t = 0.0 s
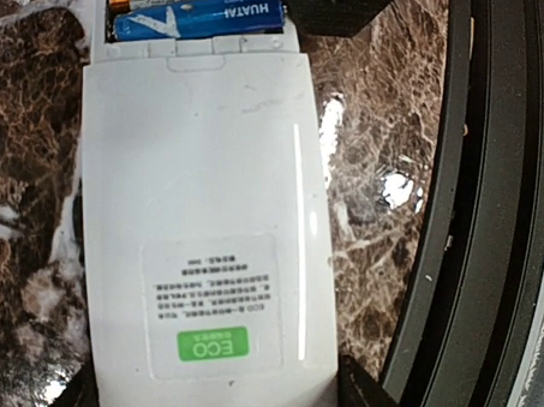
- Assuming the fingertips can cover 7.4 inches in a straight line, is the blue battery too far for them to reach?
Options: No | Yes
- No
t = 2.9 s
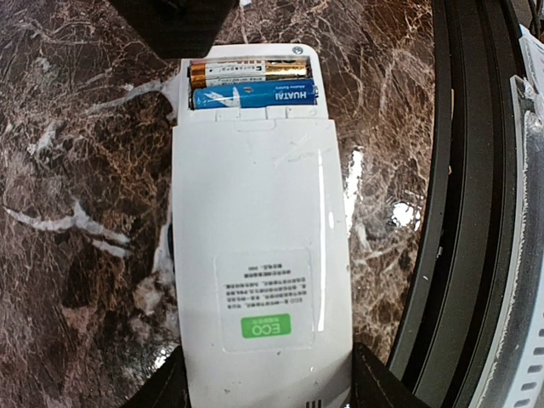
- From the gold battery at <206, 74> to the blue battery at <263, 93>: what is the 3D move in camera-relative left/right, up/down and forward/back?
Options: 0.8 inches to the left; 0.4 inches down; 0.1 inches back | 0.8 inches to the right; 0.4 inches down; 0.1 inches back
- 0.8 inches to the right; 0.4 inches down; 0.1 inches back
